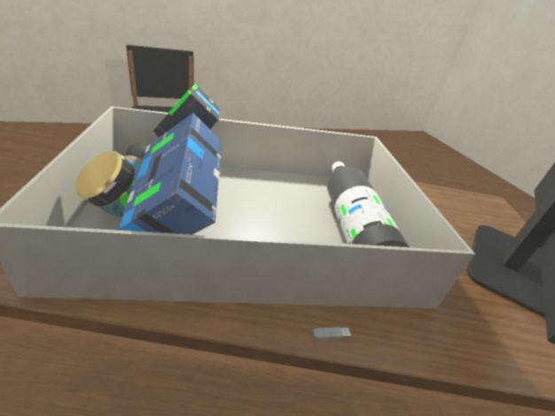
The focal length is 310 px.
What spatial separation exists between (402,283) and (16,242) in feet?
1.620

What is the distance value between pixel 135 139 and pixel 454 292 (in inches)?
27.96

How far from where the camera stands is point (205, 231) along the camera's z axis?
21.94 inches

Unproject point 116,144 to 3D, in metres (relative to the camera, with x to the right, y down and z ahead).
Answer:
(-0.358, -0.141, 0.690)

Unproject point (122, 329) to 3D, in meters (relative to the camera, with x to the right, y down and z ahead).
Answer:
(-0.200, 0.157, 0.401)

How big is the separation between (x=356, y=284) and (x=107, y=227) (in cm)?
41.8

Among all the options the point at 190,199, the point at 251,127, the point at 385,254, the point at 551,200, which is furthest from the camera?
the point at 251,127

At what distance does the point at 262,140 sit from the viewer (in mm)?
727

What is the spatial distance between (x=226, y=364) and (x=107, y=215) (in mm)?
969

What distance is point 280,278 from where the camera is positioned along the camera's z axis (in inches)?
16.76

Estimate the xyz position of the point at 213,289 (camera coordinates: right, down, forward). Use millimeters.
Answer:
(-88, 112, 427)

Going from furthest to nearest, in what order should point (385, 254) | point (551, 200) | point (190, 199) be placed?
point (551, 200) > point (385, 254) > point (190, 199)

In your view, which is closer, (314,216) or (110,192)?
(110,192)

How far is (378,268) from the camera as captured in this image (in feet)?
1.412

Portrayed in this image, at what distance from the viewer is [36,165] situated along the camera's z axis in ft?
7.302

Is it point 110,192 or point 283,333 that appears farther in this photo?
point 110,192

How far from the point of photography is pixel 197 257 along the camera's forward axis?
0.390m

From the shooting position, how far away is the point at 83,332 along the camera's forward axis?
1300 mm

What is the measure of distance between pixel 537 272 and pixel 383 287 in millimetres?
370

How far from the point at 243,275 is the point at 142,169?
0.214m

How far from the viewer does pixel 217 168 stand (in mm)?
455

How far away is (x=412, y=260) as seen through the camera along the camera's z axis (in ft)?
1.396
